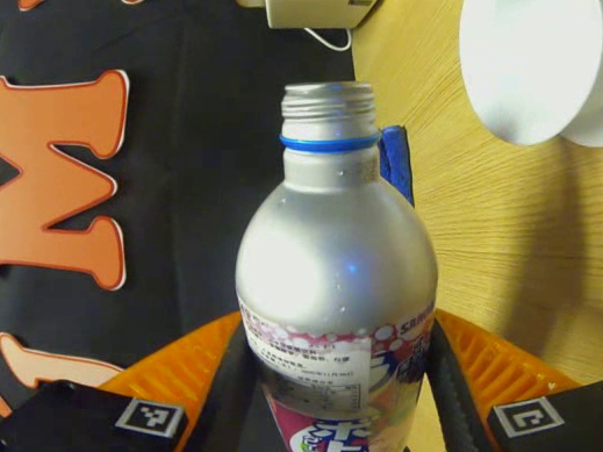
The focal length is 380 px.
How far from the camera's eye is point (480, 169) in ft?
0.710

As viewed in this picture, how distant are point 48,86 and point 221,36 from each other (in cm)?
29.9

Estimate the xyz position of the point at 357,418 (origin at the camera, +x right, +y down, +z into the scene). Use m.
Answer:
(0.017, 0.075, 0.110)

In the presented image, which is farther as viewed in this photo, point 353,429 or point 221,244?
point 221,244

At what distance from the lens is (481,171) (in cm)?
21.5

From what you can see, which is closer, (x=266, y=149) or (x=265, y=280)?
(x=265, y=280)

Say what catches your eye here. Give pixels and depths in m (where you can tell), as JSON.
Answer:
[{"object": "bottle", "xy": [335, 280], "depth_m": 0.091}, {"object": "teacup", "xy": [535, 42]}]

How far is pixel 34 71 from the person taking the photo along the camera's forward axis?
0.443 meters

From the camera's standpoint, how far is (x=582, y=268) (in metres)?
0.130

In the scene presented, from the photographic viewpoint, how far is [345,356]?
0.315ft

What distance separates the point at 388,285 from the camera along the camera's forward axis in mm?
92

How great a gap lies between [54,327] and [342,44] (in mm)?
689

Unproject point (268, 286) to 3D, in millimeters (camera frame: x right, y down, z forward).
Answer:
(-9, 18, 98)

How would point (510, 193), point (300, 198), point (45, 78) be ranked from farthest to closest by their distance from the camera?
point (45, 78), point (510, 193), point (300, 198)

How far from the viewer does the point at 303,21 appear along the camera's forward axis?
0.432m

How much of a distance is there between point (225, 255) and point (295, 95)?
0.425 meters

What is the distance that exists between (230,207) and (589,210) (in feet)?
1.417

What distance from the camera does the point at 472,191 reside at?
231mm
